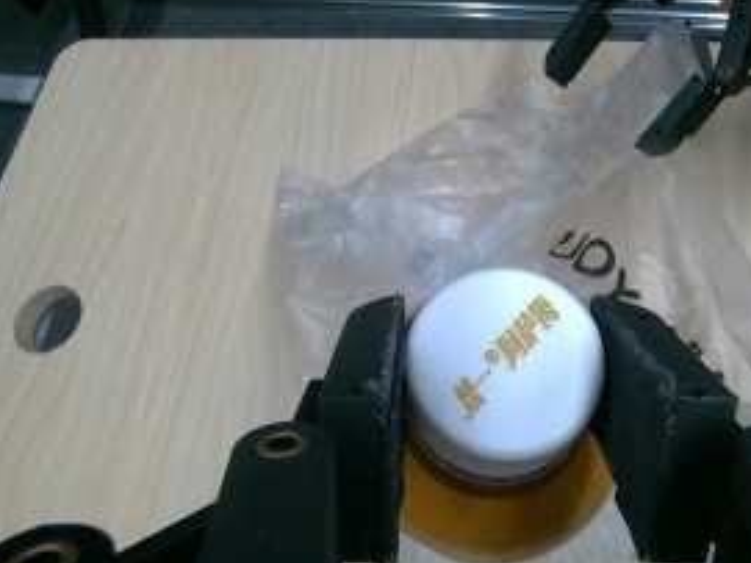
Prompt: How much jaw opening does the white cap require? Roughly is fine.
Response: 3cm

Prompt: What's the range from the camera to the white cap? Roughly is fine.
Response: 9cm

